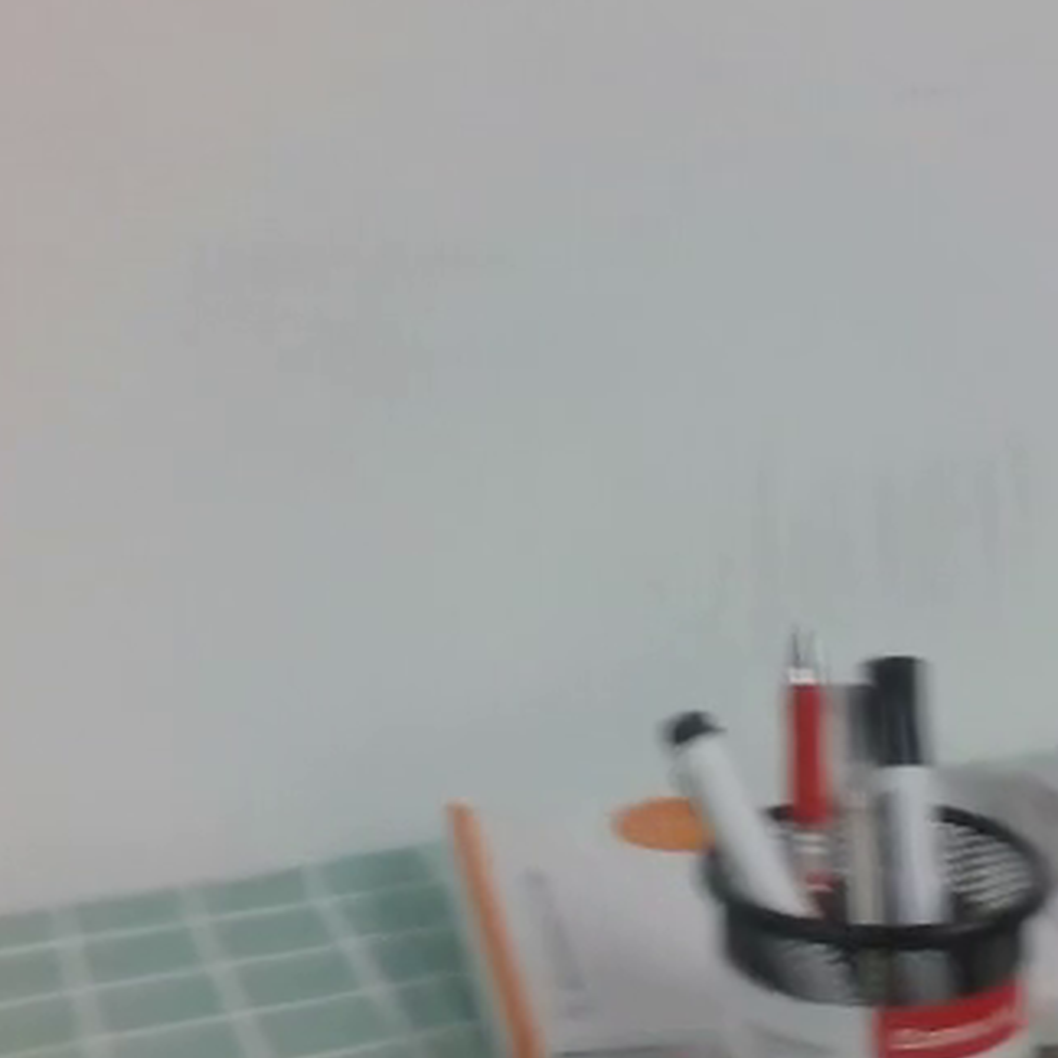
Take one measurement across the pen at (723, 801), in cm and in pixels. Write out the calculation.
Physical size: about 5.8 cm
Edge pixels: (682, 717), (776, 908)
Apparent size = sqrt((776 - 682)^2 + (908 - 717)^2) = 213 px
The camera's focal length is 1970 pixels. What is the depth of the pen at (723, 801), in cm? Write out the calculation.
Distance from the camera = focal length * physical size / apparent size = 1970 * 5.8 / 213 = 53.6 cm
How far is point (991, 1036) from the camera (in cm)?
49.8
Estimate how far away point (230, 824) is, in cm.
76.1
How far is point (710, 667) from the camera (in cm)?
80.0
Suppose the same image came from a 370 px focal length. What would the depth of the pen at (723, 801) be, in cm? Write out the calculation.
Distance from the camera = focal length * physical size / apparent size = 370 * 5.8 / 213 = 10.1 cm
